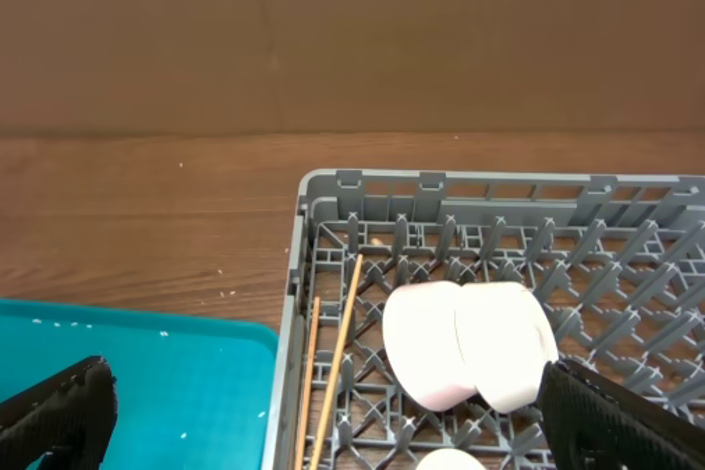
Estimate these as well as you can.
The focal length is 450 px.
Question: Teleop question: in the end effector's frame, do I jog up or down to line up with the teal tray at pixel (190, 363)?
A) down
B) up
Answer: A)

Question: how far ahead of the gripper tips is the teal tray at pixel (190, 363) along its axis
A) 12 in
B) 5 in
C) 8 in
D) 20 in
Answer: A)

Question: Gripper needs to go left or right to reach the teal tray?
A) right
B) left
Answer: B)

